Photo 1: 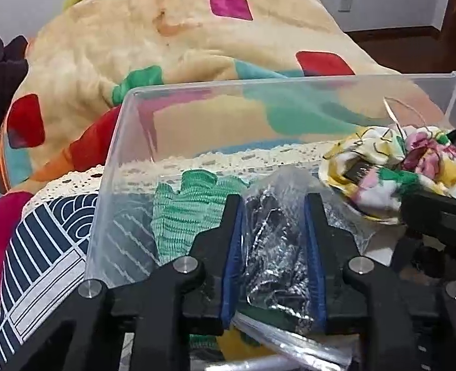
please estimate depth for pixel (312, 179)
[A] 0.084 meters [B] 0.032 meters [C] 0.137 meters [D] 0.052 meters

C

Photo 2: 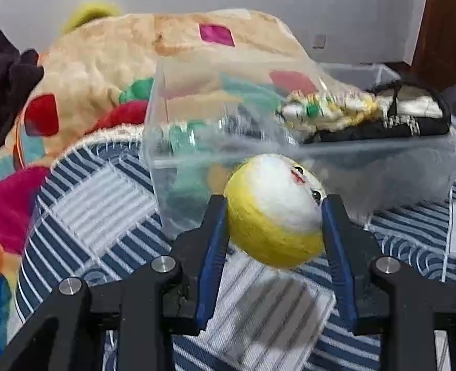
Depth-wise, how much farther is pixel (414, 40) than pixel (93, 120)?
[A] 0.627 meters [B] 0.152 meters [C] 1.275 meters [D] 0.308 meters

C

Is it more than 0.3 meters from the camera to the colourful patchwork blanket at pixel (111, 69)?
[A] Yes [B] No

A

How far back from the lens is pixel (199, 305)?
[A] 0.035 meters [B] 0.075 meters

B

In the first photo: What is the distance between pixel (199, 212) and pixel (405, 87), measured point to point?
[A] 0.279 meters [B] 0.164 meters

B

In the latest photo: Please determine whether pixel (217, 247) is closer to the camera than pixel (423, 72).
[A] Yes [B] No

A

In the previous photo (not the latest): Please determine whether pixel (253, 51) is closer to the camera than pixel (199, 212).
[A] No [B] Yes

A

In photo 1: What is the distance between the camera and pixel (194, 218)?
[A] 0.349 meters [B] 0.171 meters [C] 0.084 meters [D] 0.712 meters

B

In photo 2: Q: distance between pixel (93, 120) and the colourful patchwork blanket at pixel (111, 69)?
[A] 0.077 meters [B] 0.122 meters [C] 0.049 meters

B

